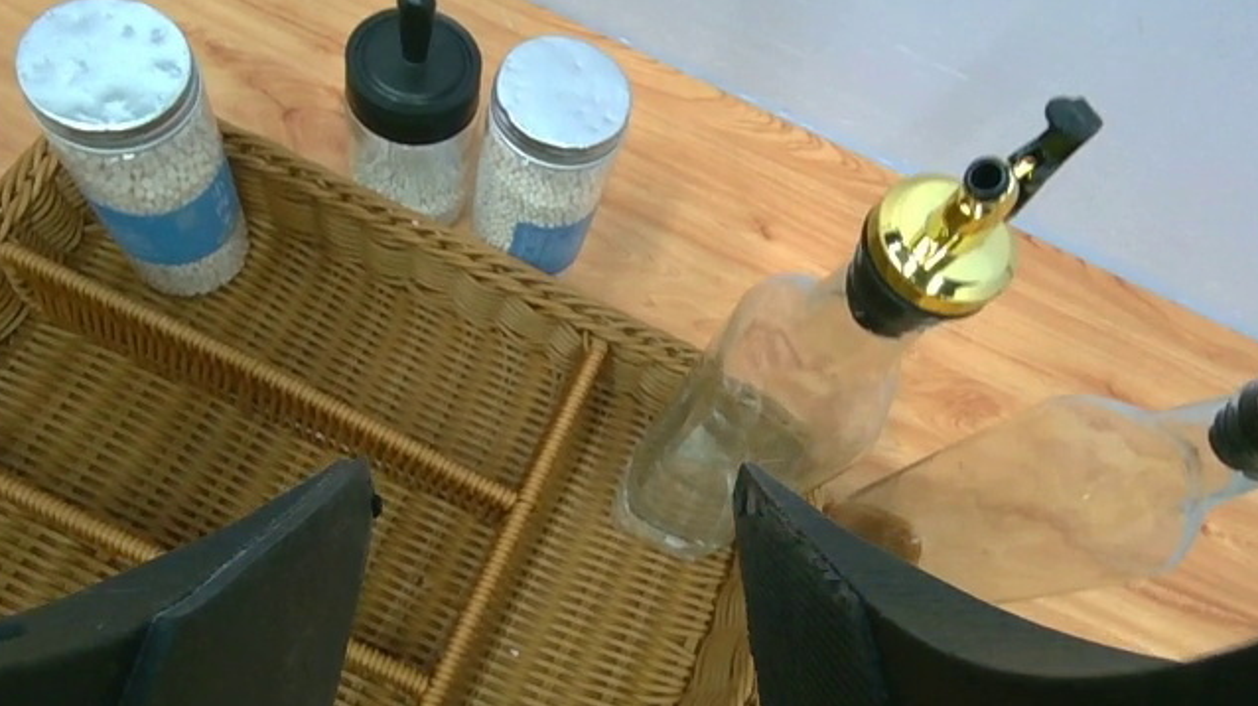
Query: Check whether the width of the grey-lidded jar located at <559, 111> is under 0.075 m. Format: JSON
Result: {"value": true}
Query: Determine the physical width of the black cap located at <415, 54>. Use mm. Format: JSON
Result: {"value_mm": 65}
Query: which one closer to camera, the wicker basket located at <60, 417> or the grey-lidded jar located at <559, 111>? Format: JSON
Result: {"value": "grey-lidded jar"}
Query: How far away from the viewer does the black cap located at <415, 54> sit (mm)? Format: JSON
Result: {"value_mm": 374}
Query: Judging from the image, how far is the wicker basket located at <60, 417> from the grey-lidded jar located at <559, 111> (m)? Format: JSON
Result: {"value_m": 0.272}
